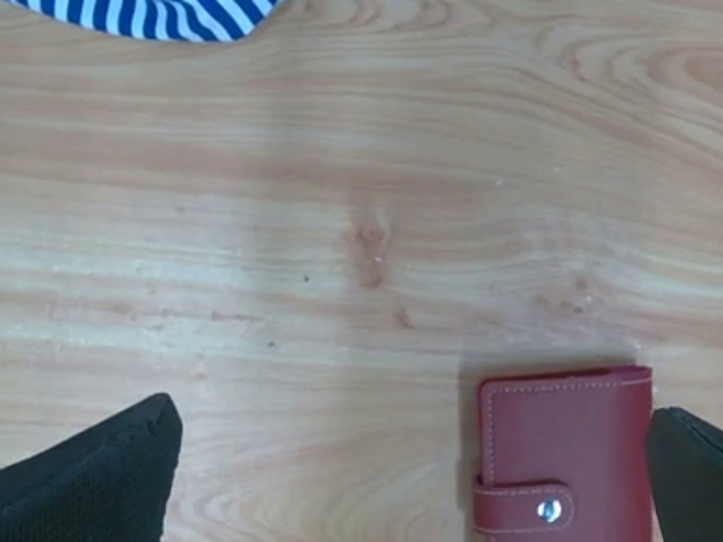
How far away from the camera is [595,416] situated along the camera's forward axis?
32.5 centimetres

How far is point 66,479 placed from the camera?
0.106 meters

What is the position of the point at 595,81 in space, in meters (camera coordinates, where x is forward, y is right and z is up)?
(0.337, 0.099, 0.080)

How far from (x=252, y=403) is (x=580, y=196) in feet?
0.536

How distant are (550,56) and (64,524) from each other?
0.940ft

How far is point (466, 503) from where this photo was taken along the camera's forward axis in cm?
34.5

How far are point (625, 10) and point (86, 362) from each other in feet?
0.870

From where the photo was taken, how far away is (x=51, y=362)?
0.330 meters

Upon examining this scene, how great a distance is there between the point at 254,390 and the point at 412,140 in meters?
0.122

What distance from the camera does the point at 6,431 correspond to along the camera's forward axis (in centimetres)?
33.1

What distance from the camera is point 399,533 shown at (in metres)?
0.344

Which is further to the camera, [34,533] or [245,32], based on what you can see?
[245,32]

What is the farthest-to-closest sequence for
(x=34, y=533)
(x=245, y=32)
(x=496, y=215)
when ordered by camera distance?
(x=496, y=215) → (x=245, y=32) → (x=34, y=533)

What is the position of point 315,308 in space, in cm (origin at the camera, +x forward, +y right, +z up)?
(33.5, -1.8, -1.6)

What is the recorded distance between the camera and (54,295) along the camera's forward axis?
1.078ft

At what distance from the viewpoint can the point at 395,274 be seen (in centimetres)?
33.6

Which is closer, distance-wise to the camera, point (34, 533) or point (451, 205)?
point (34, 533)

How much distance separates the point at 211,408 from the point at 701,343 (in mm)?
215

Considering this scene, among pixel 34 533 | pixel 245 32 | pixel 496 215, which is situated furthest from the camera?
pixel 496 215

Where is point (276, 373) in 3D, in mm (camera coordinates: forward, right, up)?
(336, -35, -43)

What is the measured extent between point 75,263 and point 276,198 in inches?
3.30

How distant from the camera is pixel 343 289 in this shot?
0.335 m

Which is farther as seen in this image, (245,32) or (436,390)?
(436,390)
